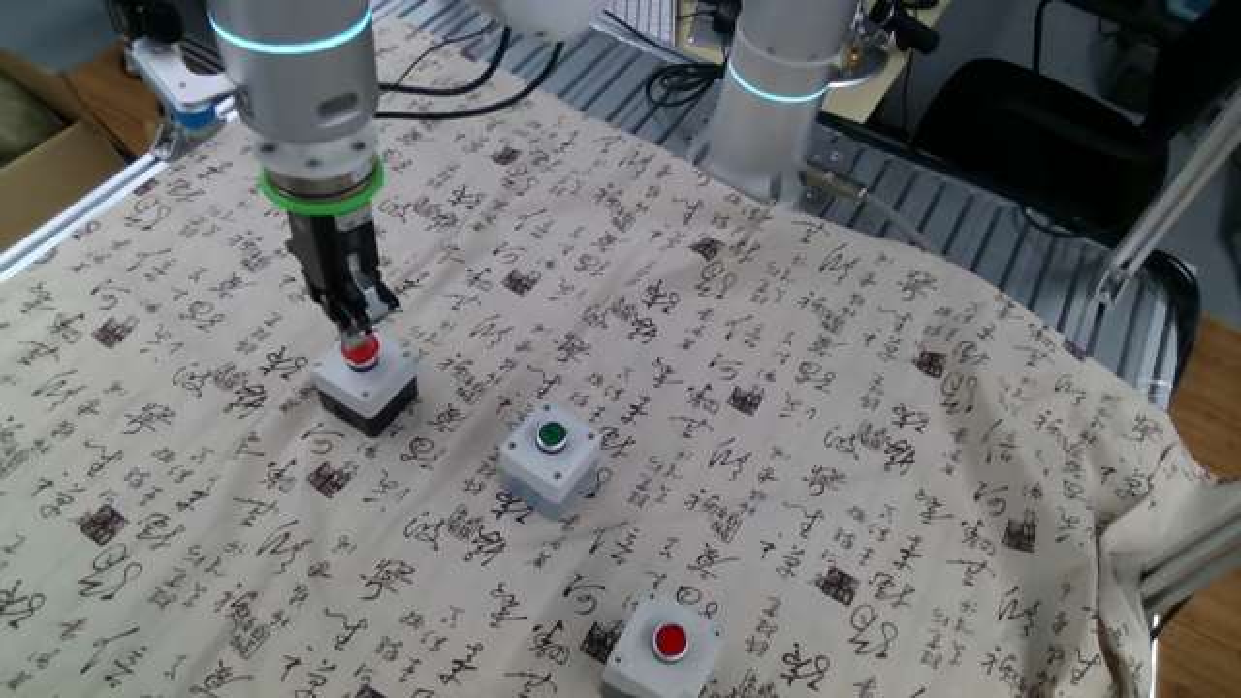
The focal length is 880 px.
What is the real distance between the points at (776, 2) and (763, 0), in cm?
1.9
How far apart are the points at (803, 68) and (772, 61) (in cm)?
3.6
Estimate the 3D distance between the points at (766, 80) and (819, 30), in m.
0.082
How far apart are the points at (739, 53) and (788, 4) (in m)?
0.094
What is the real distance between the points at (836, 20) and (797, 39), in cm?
4.4
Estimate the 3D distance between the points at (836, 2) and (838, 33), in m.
0.046
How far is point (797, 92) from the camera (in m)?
1.011
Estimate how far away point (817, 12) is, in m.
0.931
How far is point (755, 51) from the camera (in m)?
0.990
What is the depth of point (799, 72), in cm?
98.9
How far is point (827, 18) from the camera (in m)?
0.938
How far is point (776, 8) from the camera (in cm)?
94.3
